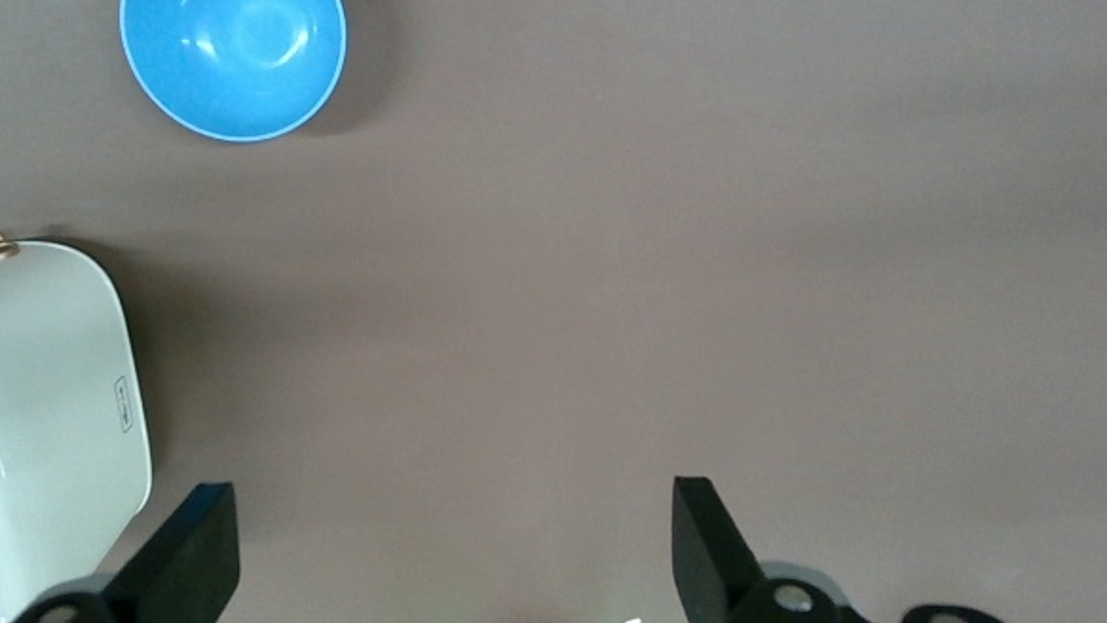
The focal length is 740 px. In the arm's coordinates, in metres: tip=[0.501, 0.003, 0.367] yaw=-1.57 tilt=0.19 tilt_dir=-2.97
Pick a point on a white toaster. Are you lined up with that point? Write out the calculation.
White toaster: at (6, 416)
Spot straight below the gripper: (471, 157)
Gap right in the image ≈ -0.263 m
Gap up in the image ≈ -0.110 m
Image right, in the arm's axes = (cos(yaw), sin(yaw)) = (cos(-1.57), sin(-1.57)) = (0.001, -1.000)
Image up, in the arm's axes = (-sin(yaw), cos(yaw)) = (1.000, 0.001)
Move = gap right · image right + gap up · image up = -0.263 · (0.001, -1.000) + (-0.110) · (1.000, 0.001) = (-0.110, 0.263) m
Target = tip + move = (0.501, 0.003) + (-0.110, 0.263) = (0.391, 0.266) m
Length of the move = √((-0.110)² + 0.263²) = 0.285 m
Lined up (within 0.02 m)? 0.285 ≥ 0.02, so no
